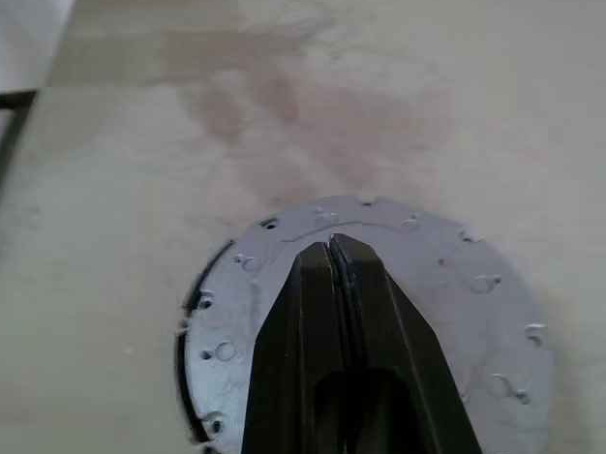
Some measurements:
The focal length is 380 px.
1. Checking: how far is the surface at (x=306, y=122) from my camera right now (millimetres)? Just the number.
206
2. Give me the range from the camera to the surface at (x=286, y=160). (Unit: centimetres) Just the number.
18.9
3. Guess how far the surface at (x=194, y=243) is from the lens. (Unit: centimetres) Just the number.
15.8
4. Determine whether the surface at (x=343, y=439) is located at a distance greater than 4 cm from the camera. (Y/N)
Y
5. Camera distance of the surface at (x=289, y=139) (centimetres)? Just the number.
19.8
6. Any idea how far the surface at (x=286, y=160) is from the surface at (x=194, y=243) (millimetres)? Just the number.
63
